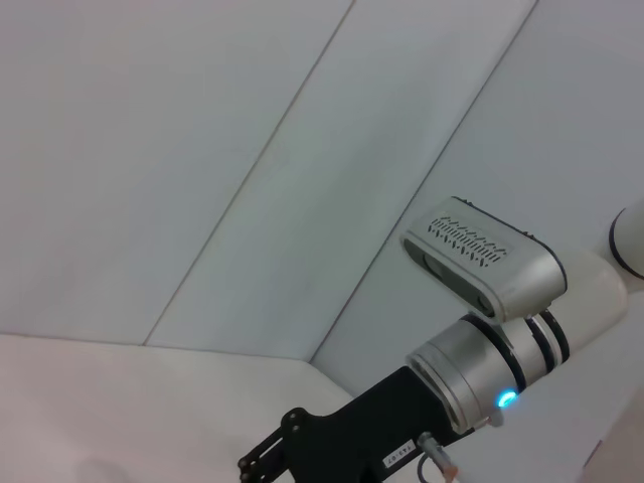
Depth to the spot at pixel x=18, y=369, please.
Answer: 44.5 cm.
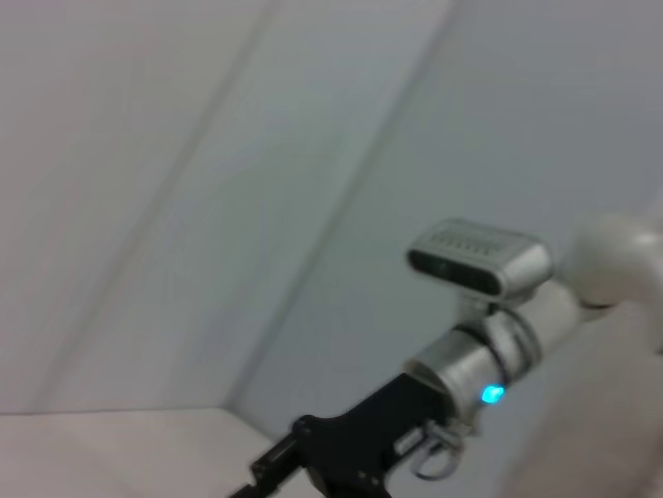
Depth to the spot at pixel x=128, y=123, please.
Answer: 50.6 cm.
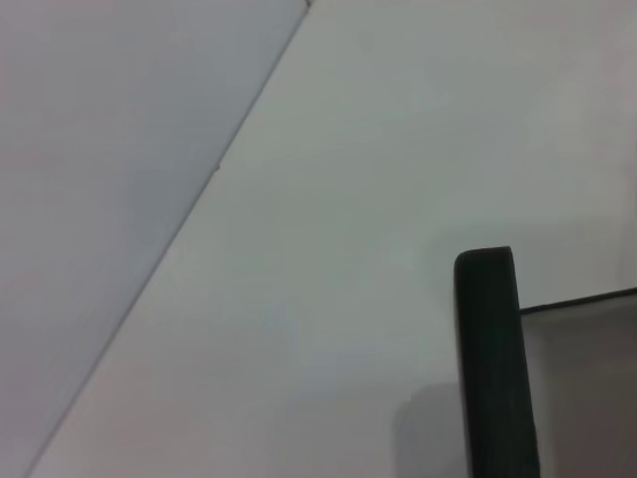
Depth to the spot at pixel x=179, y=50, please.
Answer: 37.5 cm.
